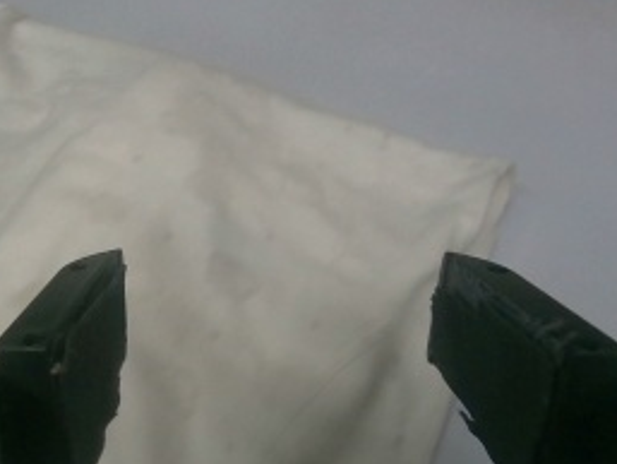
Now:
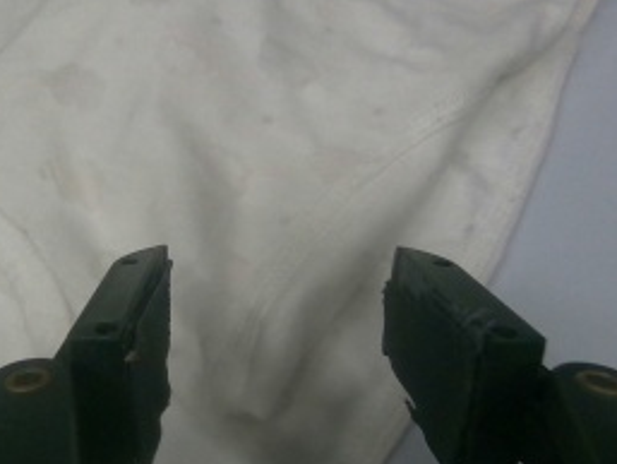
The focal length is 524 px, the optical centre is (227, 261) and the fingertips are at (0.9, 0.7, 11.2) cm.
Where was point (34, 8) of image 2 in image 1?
[2, 214]
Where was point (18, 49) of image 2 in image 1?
out of view
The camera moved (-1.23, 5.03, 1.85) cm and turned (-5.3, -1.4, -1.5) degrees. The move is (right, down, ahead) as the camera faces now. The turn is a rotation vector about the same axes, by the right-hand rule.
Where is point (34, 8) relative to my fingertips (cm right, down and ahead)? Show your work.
Match in image 1: (2, 214)
Lens distortion: small
Corrected for the turn = (2, 214) rotated by (5.3, 1.4, 1.5) degrees = (16, 160)
Shift in y = 160 - 8 = 152 px
Pixels from centre = 160 - 261 = -101 px
Depth = (focal length × move down - pixels from centre × move ahead) / shift = (524 × 5.03 - (-101) × 1.85) / 152 = (2635.72 - (-186.85)) / 152 = 2822.57 / 152 = 18.6 cm
Right of the camera = (x - centre x) × depth / focal length = (34 - 227) × 18.6 / 524 = -6.9 cm
Down from the camera = (y - centre y) × depth / focal length = (8 - 261) × 18.6 / 524 = -9.0 cm
From the fingertips = (right, down, depth) - fingertips = (-6.9, -9.0, 18.6) - (0.9, 0.7, 11.2) = (-7.8, -9.7, 7.4) cm
Between the fingers? no
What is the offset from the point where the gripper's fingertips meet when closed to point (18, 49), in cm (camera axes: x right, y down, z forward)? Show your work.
Match in image 1: out of view, so can't triangulate
Depth by eye ≈ 17.1 cm
Right of the camera = (x - centre x) × depth / focal length = (18 - 227) × 17.1 / 524 = -6.8 cm
Down from the camera = (y - centre y) × depth / focal length = (49 - 261) × 17.1 / 524 = -6.9 cm
From the fingertips = (right, down, depth) - fingertips = (-6.8, -6.9, 17.1) - (0.9, 0.7, 11.2) = (-7.7, -7.6, 5.9) cm
Between the fingers? no
